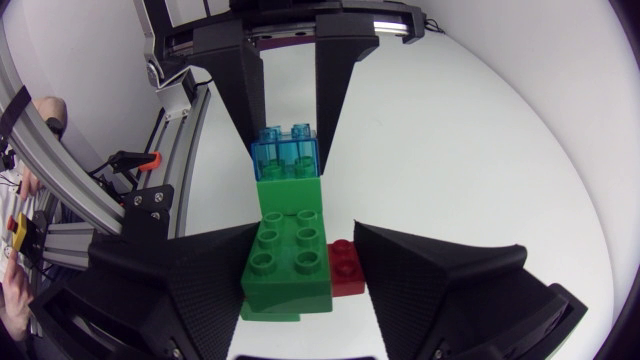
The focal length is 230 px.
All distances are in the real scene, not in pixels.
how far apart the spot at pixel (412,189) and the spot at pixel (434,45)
64.2 centimeters.
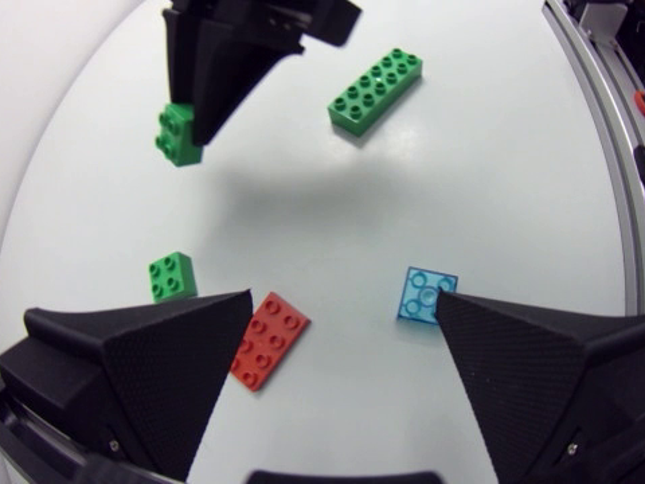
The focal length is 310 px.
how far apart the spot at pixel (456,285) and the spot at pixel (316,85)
21.1 centimeters.
